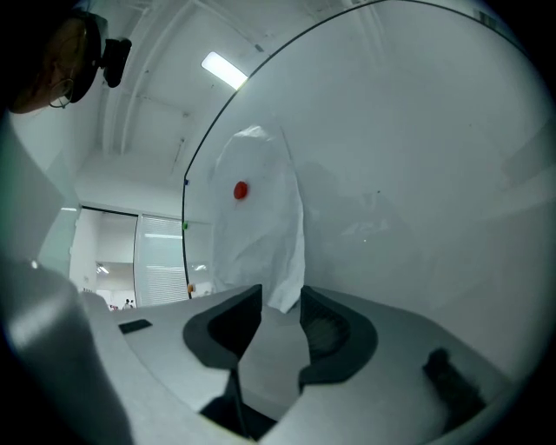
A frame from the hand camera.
Which is closer to where the photo was taken from, the paper at (261, 235) or pixel (175, 157)?
Between the paper at (261, 235) and pixel (175, 157), the one more in the foreground is the paper at (261, 235).

What margin of depth does pixel (246, 143) have over pixel (353, 277)?
The range offset of pixel (246, 143) beyond pixel (353, 277) is 12.0 centimetres.

Quick one: depth of pixel (206, 219)?
The depth of pixel (206, 219) is 28.3 centimetres.

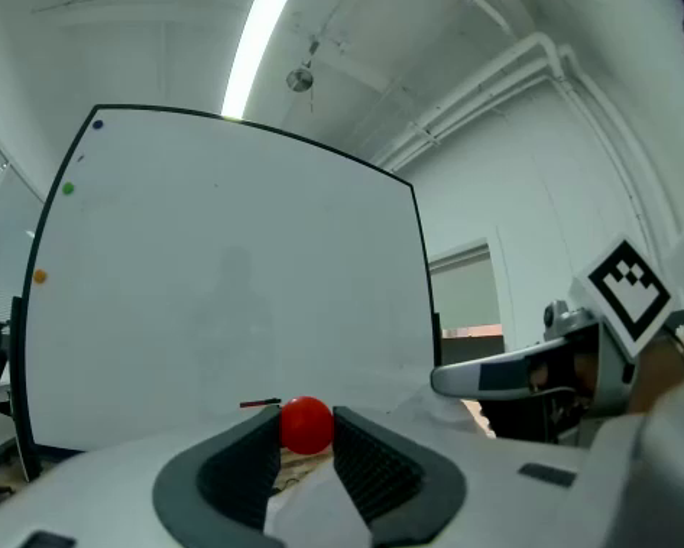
Which is closer to where the photo was taken from, pixel (337, 461) or pixel (100, 289)?
Between pixel (337, 461) and pixel (100, 289), the one more in the foreground is pixel (337, 461).

What margin of depth does pixel (486, 198) have over the small red round magnet at (305, 427)?
The range offset of pixel (486, 198) beyond the small red round magnet at (305, 427) is 164.9 centimetres.

Quick one: depth of pixel (454, 120)?
The depth of pixel (454, 120) is 171.1 centimetres.

